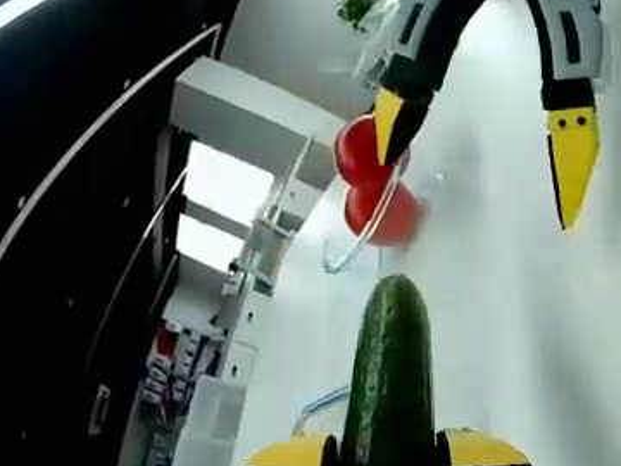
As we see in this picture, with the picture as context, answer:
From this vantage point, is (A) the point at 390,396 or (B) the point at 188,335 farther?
(B) the point at 188,335

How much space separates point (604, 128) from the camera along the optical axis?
153 mm

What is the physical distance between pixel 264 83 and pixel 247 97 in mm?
342

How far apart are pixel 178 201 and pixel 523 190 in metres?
6.801

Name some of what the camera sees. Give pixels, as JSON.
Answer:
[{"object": "clear glass bowl", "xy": [347, 245]}]

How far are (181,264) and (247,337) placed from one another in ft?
16.779

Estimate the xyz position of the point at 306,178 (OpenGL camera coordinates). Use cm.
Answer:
(-5.8, 61.3, -411.8)

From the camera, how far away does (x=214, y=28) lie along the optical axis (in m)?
4.176

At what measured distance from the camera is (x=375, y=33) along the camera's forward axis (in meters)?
2.039

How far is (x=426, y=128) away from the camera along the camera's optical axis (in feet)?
1.452

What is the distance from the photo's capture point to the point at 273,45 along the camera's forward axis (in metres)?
4.362

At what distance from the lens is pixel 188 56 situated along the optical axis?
408.2cm

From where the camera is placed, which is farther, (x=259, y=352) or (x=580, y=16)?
(x=259, y=352)

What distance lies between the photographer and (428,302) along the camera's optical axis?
0.272 meters

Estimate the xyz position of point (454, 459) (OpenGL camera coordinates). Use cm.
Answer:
(3.4, -5.9, -7.5)

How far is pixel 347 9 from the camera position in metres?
2.313

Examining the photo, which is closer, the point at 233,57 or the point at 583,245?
the point at 583,245

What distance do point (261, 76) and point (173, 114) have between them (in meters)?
1.344
